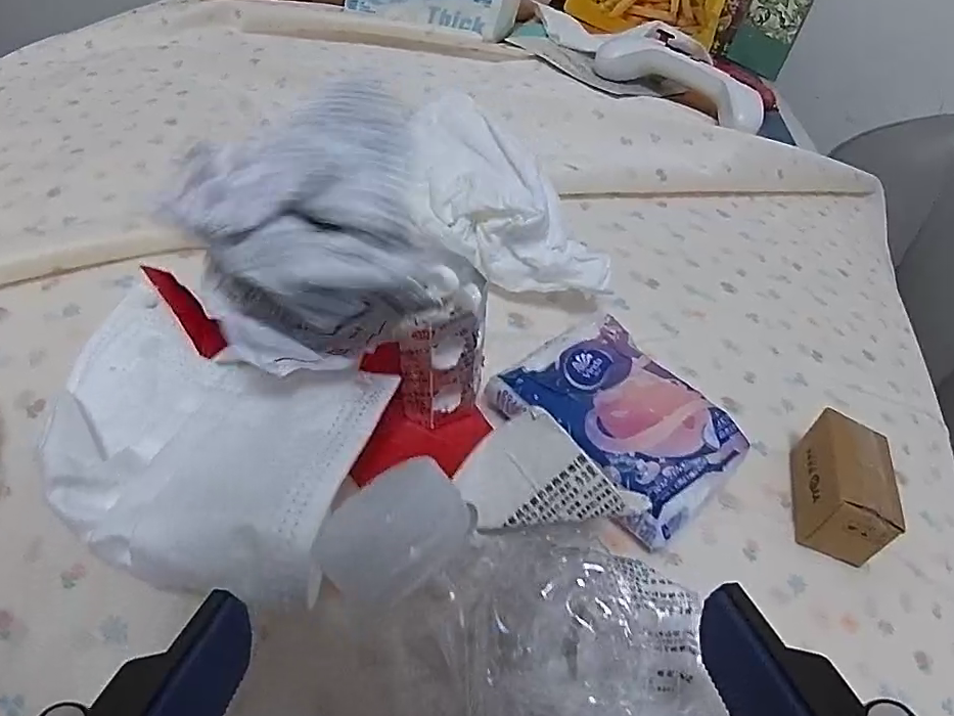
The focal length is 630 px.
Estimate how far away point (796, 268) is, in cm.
32.7
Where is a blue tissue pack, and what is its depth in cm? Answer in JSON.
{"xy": [628, 411], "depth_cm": 18.2}
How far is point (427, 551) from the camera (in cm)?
11.6
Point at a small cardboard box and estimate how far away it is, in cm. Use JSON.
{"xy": [844, 485], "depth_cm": 17.7}
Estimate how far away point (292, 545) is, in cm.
12.9
